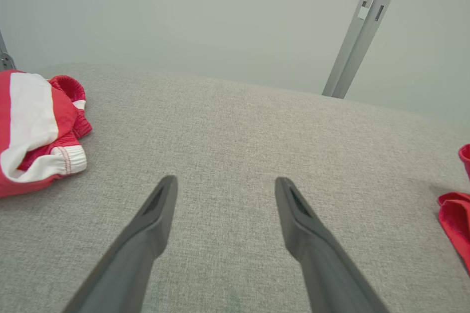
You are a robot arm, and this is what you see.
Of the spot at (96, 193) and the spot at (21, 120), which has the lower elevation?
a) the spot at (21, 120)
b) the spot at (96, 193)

b

